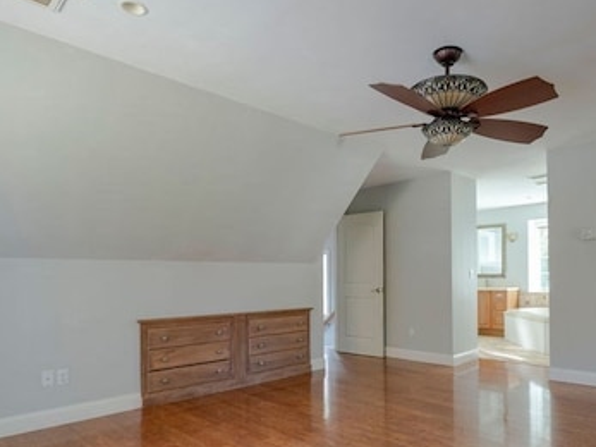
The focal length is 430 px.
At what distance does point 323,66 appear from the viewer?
9.53ft

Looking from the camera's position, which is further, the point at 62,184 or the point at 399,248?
the point at 399,248

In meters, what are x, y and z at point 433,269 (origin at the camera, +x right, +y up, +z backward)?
(1.86, -0.63, -5.48)

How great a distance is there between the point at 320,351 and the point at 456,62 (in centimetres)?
383

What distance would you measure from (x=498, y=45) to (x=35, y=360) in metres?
4.01

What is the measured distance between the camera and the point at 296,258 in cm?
533

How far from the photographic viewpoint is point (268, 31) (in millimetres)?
2594

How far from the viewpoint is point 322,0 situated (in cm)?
228

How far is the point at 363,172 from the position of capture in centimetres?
468

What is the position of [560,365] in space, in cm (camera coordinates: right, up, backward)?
(289, -155, -409)

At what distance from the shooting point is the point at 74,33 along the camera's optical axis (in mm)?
2787

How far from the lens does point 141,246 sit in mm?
4162

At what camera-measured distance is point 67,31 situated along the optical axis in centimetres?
278

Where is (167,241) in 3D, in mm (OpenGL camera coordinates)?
(-1150, -205, -4233)

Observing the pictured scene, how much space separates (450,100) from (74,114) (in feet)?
7.82

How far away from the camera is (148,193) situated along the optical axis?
3799mm

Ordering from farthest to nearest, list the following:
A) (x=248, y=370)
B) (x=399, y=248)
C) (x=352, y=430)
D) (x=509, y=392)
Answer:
(x=399, y=248) > (x=248, y=370) > (x=509, y=392) > (x=352, y=430)

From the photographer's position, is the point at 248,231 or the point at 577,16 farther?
the point at 248,231

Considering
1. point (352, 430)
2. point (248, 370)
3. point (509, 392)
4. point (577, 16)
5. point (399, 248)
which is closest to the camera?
point (577, 16)

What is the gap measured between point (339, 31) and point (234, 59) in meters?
0.73

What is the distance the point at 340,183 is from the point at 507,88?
2555mm

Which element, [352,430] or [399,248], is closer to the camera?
[352,430]

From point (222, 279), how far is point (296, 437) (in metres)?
2.14
